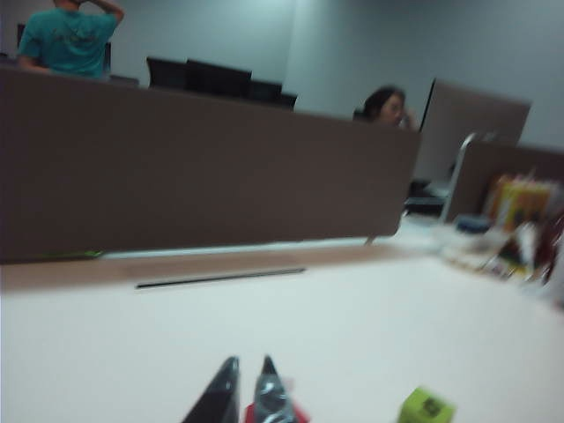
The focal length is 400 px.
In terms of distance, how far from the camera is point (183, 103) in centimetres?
78.6

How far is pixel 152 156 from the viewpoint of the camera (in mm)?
793

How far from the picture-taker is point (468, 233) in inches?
48.17

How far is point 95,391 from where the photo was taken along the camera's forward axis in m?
0.484

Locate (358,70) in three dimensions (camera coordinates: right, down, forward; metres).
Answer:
(0.803, -1.658, 4.693)

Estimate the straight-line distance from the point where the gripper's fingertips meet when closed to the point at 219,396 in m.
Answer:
0.015

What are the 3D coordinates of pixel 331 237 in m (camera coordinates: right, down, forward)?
(0.116, 0.069, 1.098)

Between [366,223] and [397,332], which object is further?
[366,223]

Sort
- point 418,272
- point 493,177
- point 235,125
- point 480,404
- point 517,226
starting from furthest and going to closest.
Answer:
point 493,177
point 517,226
point 418,272
point 235,125
point 480,404

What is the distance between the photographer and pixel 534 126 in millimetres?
2922

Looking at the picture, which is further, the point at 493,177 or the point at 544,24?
the point at 544,24

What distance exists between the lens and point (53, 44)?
2605 mm

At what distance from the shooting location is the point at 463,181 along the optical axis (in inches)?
53.20

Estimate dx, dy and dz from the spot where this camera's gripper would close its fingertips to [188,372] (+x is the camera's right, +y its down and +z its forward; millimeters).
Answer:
(-128, 178, 449)

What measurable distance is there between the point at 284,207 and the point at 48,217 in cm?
49.6

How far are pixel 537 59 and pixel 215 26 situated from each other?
341.9cm

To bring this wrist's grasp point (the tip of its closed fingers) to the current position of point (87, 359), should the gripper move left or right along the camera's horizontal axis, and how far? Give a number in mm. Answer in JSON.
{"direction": "left", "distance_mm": 259}

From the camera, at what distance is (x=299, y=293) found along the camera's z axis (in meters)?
0.822

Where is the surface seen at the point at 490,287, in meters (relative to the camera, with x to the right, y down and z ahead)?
(0.518, 0.194, 1.037)

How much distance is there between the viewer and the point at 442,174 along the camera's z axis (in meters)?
1.715

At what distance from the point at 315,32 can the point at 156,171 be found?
16.049ft

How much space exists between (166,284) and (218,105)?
372mm

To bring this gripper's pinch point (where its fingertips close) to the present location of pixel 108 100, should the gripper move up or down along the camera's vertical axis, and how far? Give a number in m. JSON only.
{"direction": "up", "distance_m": 0.240}

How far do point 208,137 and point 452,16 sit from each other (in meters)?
3.662

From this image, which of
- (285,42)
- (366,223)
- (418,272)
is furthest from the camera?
(285,42)

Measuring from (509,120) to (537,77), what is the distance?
1.434 m

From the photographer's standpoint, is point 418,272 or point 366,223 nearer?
point 418,272
